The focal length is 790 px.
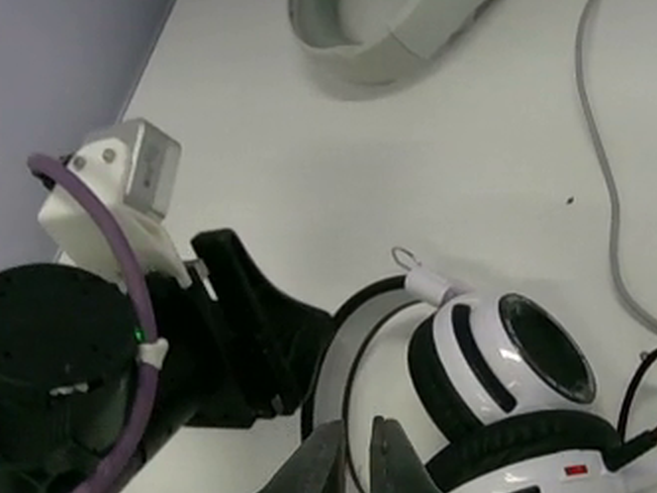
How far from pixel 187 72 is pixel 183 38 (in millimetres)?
52

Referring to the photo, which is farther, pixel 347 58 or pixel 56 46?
pixel 56 46

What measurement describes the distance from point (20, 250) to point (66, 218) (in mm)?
527

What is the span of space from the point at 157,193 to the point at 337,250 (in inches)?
8.65

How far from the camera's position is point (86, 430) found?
0.278 metres

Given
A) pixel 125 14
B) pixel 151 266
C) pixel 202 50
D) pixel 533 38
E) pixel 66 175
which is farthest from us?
pixel 125 14

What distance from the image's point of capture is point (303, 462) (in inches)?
4.66

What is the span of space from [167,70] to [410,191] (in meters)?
0.365

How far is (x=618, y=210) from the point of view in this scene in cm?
43.9

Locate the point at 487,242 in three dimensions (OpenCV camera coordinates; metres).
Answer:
(0.099, -0.002, 0.484)

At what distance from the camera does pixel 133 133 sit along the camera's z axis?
1.149ft

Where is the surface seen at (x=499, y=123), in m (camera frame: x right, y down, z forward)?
(0.113, -0.080, 0.520)

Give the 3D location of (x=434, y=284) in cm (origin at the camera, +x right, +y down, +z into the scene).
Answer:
(6.4, 2.3, 47.0)

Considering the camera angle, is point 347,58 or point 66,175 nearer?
point 66,175

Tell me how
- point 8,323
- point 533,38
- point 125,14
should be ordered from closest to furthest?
point 8,323
point 533,38
point 125,14

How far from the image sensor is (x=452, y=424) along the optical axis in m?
0.347

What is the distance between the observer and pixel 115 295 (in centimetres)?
29.0

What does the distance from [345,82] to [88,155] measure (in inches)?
12.42

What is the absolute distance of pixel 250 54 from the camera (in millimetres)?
729

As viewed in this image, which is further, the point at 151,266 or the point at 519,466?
the point at 151,266

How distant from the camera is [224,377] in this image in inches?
14.75

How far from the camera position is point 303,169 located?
0.618 meters

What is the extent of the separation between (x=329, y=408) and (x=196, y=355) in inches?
6.26
